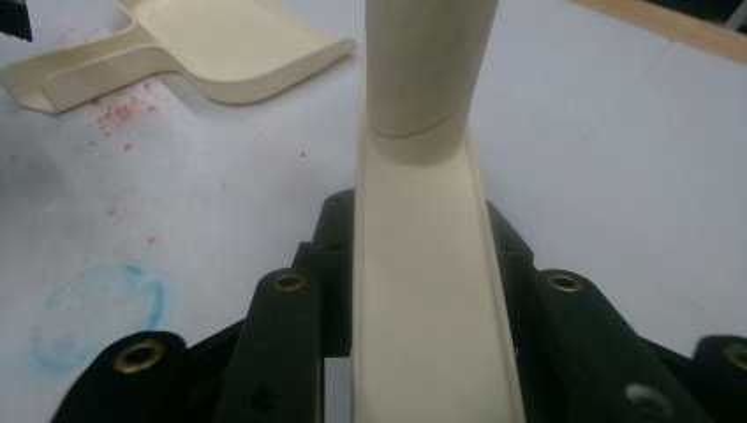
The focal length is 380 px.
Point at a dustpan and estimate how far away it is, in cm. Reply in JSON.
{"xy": [240, 46], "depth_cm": 26.7}
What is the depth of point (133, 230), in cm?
17.8
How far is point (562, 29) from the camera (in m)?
0.294
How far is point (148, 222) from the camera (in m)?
0.181
